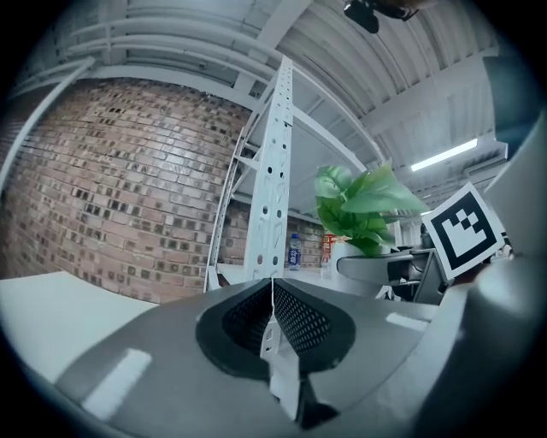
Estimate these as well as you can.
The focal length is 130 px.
From where the picture was taken, point (x=243, y=254) is about 75.0 cm away.
Point (x=296, y=228) has a depth from the camera of 100.1 cm.
The camera depth at point (x=277, y=249) is 15.6 cm.
Between point (x=267, y=168) and point (x=203, y=206), the nearer to the camera turns out to be point (x=267, y=168).
Straight-line distance, point (x=170, y=129) to point (x=243, y=254): 97.2 cm.
Between point (x=277, y=249) and point (x=228, y=257), the distance is 63.8 cm.
